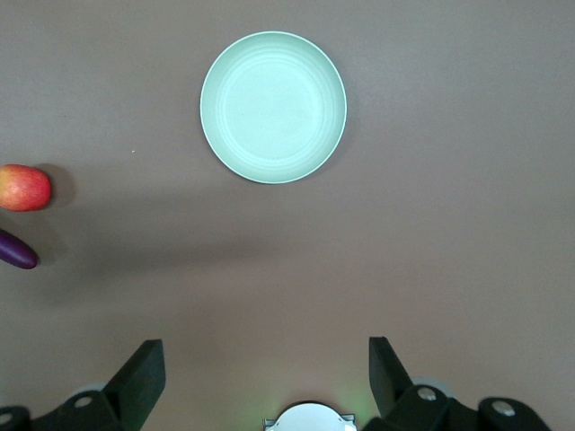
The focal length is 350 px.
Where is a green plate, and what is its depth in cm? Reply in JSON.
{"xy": [274, 108], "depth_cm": 55.0}
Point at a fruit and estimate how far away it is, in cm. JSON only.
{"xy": [24, 186], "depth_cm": 52.5}
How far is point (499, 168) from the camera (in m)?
0.57
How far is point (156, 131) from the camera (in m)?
0.56
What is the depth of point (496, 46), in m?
0.53
